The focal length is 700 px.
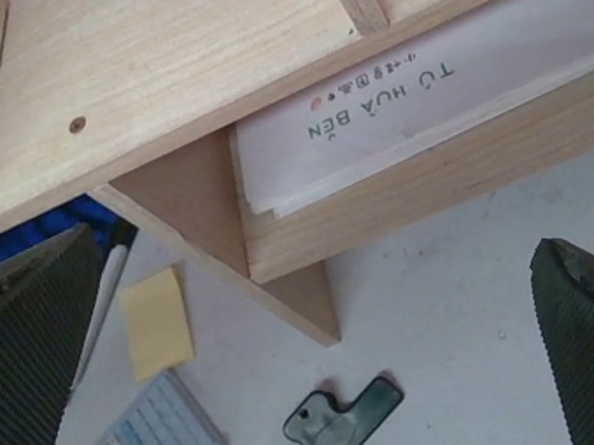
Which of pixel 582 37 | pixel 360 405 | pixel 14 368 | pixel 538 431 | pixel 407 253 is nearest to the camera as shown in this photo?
pixel 14 368

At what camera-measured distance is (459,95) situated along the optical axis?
0.345 meters

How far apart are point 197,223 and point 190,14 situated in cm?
10.3

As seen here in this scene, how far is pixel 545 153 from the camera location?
327 millimetres

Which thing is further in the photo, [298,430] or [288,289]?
[298,430]

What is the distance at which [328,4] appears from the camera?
0.253 meters

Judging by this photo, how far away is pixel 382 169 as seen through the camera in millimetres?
360

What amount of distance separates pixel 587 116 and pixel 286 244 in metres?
0.164

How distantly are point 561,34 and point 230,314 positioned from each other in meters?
0.306

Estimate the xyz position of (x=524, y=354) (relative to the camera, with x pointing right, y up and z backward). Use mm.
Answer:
(136, -79, -415)

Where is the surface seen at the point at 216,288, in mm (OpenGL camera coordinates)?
(-61, -49, -536)

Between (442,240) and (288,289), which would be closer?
(288,289)

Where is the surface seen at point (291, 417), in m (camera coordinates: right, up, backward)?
(-0.003, -0.124, -0.454)

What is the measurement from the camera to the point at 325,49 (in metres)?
0.244

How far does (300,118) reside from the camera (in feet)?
1.259

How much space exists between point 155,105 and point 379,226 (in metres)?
0.134

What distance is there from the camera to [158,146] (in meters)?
0.270

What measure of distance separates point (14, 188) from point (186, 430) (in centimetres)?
24.8

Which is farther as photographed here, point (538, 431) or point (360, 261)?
point (360, 261)

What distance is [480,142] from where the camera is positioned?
1.120ft

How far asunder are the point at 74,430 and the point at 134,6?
357 mm

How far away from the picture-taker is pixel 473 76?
1.130 ft

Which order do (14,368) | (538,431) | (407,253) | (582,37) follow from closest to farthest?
(14,368)
(582,37)
(538,431)
(407,253)
